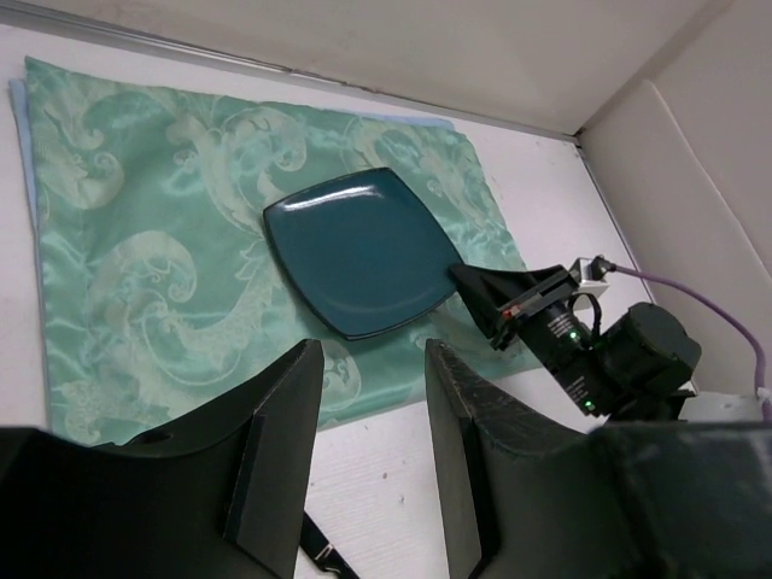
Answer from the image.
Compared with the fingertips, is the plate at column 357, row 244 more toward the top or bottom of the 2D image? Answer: top
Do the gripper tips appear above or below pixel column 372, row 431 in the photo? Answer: above
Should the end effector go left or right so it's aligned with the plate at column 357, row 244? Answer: left
